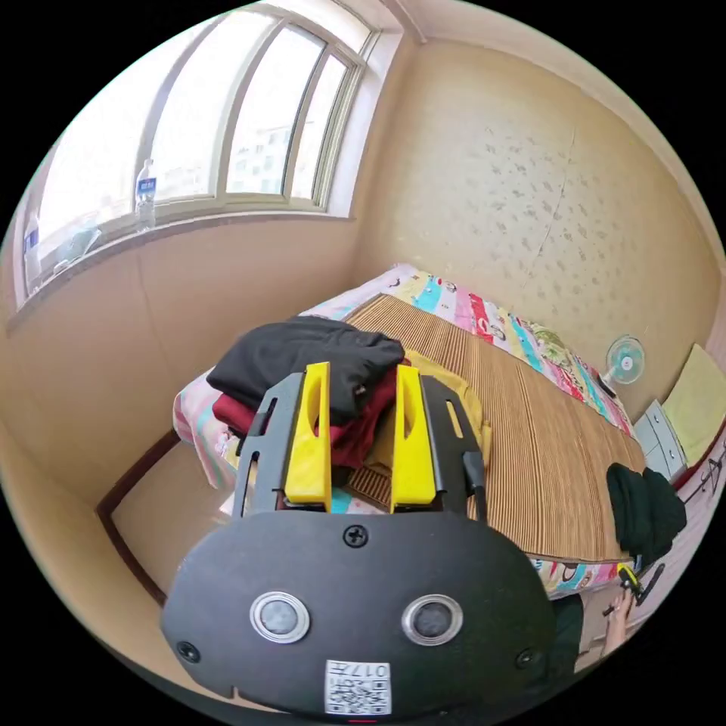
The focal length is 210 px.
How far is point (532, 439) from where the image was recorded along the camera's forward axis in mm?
595

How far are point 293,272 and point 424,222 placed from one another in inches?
45.73

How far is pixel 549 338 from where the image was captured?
1306mm

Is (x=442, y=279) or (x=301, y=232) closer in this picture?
(x=301, y=232)

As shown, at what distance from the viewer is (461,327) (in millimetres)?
1083

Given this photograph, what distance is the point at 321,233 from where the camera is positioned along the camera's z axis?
4.268 ft

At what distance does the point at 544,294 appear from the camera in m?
1.366

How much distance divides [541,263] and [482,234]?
55.1cm

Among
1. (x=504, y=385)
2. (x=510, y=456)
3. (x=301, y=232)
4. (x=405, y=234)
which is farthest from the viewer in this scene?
(x=405, y=234)

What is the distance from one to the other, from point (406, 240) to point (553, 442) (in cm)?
178.8

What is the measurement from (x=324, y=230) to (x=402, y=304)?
33.45 inches

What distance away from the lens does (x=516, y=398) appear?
0.739 m

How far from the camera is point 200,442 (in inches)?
20.36

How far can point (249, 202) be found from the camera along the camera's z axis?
837 millimetres

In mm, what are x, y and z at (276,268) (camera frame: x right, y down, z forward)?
(-551, -617, 1137)

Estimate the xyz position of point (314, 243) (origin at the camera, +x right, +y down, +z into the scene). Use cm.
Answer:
(-36.7, -89.2, 131.0)

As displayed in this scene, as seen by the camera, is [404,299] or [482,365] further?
[404,299]

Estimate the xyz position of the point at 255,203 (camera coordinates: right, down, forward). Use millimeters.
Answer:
(-624, -935, 876)

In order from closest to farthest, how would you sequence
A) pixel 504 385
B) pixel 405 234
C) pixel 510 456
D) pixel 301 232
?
pixel 510 456, pixel 504 385, pixel 301 232, pixel 405 234

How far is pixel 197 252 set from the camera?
65.0 centimetres

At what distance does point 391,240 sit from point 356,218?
36.4cm

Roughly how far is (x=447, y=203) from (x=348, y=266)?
104.6 cm
